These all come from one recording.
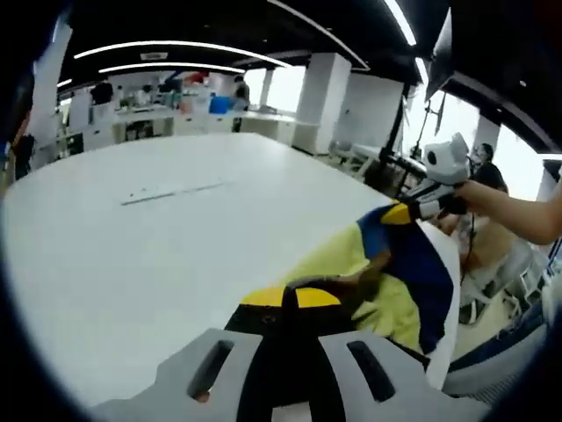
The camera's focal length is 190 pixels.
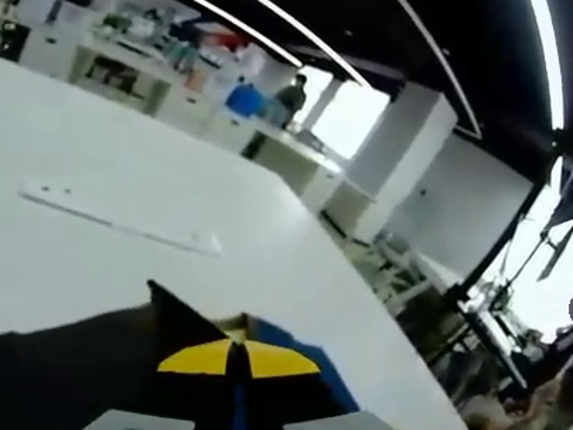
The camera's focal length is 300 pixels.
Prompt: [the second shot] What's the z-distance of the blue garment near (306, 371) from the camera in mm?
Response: 87 millimeters

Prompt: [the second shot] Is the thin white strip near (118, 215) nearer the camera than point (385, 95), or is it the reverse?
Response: The thin white strip near (118, 215)

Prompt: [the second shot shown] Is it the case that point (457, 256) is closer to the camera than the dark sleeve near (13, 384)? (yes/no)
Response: No

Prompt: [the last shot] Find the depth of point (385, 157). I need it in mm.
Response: 4120 millimeters

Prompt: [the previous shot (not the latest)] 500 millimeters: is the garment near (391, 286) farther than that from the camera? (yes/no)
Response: No

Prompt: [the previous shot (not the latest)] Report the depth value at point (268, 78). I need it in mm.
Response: 4813 millimeters

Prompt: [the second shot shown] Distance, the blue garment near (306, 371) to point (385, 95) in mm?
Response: 5490 millimeters

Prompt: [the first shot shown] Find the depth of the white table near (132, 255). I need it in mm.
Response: 184 millimeters

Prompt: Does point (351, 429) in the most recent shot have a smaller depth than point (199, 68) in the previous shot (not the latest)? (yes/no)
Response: Yes

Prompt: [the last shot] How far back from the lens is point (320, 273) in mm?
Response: 620 millimeters

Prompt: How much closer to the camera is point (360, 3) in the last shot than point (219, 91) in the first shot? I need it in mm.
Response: 1485 millimeters

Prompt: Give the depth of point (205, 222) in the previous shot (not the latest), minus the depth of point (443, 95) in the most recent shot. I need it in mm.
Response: -3446 millimeters

